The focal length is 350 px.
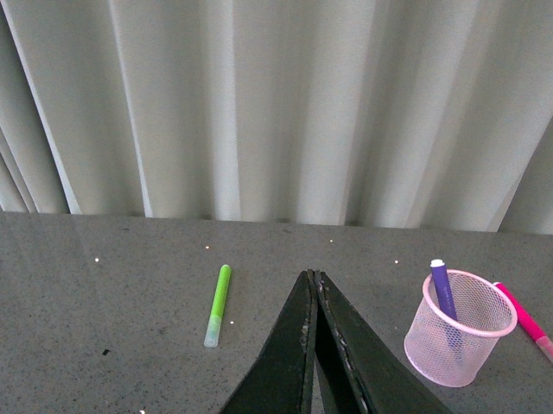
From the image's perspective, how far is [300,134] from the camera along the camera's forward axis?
57.0cm

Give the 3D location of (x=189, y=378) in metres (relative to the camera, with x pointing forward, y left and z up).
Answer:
(0.368, 0.093, -0.179)

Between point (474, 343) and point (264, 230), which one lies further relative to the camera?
point (264, 230)

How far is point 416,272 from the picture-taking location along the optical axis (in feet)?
1.76

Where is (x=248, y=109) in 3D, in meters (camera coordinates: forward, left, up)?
(0.510, 0.041, 0.153)

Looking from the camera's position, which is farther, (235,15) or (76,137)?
(76,137)

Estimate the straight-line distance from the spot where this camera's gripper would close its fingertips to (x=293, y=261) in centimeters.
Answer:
44.7

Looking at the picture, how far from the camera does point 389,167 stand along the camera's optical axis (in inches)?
23.74

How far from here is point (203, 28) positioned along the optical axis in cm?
47.5

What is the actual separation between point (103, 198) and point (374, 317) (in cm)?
50.8

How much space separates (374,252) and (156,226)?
37.8 cm

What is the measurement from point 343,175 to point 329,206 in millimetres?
67

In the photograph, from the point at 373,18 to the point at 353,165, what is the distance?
0.716 feet

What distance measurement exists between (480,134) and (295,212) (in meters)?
0.34

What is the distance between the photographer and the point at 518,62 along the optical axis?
0.50 metres

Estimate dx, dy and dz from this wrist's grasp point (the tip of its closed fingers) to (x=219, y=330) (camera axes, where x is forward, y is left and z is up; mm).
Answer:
(321, 78, -125)

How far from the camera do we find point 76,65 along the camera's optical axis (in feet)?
1.64

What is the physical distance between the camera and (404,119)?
0.55 m

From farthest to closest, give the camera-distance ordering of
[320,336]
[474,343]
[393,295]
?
[393,295], [474,343], [320,336]

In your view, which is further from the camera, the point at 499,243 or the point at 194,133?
the point at 499,243

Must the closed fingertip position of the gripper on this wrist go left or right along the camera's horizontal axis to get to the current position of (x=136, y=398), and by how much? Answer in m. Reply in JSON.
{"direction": "left", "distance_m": 0.150}

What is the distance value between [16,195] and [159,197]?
10.08 inches

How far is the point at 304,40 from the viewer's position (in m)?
0.49

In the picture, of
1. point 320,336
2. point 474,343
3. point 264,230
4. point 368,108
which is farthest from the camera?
point 264,230

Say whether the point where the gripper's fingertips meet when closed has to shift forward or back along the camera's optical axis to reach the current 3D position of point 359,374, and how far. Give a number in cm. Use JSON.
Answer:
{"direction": "back", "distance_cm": 4.0}

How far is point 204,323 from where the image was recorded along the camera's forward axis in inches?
17.01

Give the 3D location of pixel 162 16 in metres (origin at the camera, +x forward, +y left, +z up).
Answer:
(0.458, 0.152, 0.262)
